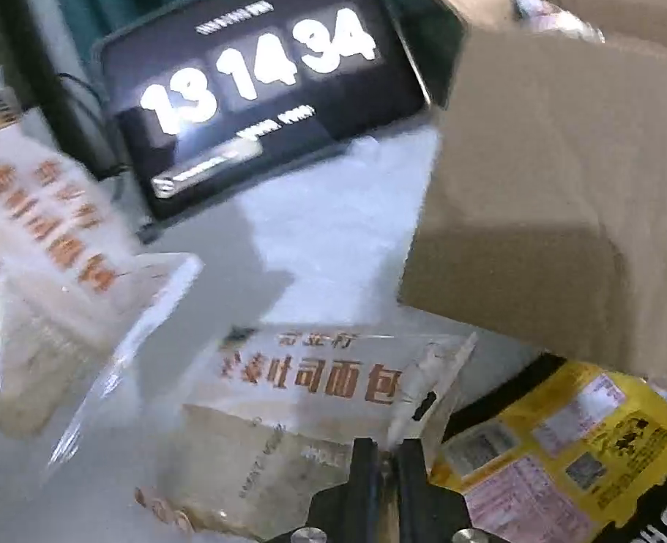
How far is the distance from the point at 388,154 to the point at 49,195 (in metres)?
0.260

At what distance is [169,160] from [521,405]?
30.8 cm

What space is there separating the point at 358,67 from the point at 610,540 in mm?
355

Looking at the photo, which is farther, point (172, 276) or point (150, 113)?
point (150, 113)

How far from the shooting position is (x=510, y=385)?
0.174 metres

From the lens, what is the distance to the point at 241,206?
338mm

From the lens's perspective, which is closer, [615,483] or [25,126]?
[615,483]

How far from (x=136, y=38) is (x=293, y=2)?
0.437ft

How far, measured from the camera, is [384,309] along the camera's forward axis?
22.9 cm

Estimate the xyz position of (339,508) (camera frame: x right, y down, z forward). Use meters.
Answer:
(0.000, 0.050, 0.087)

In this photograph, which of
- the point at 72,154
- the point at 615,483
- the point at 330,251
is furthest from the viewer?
the point at 72,154

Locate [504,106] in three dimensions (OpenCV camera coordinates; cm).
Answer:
(5.7, -5.9, 14.2)

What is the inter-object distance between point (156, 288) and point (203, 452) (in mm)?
64

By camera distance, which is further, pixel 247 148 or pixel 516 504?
pixel 247 148

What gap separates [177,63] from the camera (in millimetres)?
329

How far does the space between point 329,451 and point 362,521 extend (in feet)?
0.170

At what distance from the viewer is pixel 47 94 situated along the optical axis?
1.382 feet

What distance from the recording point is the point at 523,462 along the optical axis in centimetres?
14.5

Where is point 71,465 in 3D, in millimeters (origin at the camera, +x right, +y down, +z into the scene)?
(-144, 97, 197)

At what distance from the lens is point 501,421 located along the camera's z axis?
16.2 centimetres

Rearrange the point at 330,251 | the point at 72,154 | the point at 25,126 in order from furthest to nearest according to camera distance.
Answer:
the point at 72,154
the point at 25,126
the point at 330,251

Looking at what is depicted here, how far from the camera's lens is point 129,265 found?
0.149 m

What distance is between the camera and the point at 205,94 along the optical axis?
336mm
